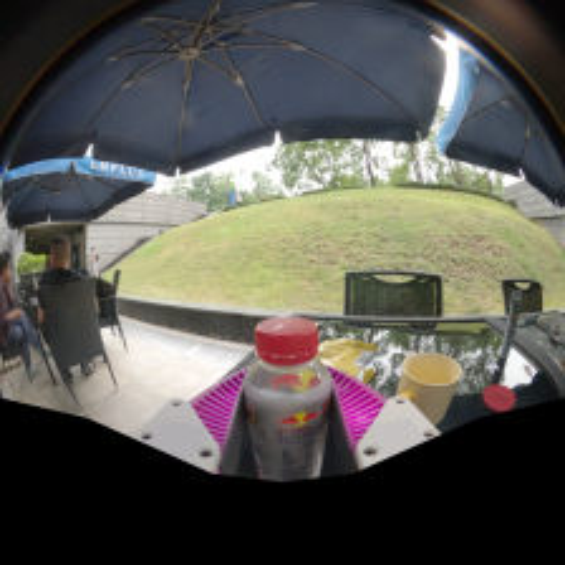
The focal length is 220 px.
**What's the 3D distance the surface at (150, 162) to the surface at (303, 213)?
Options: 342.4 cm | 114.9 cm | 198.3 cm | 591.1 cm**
342.4 cm

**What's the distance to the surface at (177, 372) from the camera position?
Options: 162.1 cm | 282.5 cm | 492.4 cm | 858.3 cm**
162.1 cm

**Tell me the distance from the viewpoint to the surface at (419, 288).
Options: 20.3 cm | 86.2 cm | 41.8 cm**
86.2 cm

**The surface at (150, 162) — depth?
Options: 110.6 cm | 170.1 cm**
170.1 cm

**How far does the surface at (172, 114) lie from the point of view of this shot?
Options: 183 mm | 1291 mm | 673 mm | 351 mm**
1291 mm

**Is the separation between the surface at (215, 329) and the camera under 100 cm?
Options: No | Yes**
No

